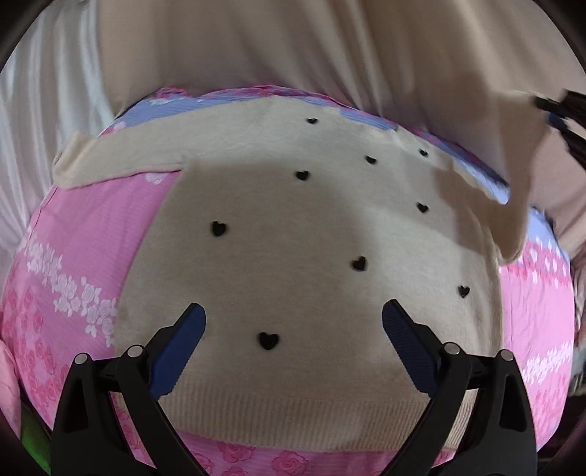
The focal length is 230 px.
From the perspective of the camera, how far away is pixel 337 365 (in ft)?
0.613

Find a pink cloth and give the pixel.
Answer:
(7,385)

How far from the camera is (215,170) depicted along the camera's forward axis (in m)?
0.279

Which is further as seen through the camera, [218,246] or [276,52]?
[276,52]

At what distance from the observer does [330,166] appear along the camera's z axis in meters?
0.309

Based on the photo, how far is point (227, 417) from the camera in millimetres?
151

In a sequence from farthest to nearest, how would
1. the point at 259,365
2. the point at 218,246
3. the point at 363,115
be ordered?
1. the point at 363,115
2. the point at 218,246
3. the point at 259,365

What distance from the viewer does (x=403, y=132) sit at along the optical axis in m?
0.378

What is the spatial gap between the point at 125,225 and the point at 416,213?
40.3 centimetres

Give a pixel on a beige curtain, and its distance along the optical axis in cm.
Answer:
(293, 48), 35.1 cm

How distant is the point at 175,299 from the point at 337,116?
1.295 feet

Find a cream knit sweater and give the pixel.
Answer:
(311, 256)

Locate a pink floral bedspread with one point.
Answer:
[84, 256]

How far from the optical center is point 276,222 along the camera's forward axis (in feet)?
0.835

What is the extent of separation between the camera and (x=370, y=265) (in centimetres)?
24.2

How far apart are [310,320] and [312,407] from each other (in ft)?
0.288

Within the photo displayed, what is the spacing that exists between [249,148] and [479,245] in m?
0.394

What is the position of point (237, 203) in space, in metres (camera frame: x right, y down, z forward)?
(-0.064, -0.042, 0.259)

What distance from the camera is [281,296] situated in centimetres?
21.5

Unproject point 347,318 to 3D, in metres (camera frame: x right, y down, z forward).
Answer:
(0.055, 0.078, 0.211)

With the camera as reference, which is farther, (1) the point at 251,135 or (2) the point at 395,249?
(1) the point at 251,135
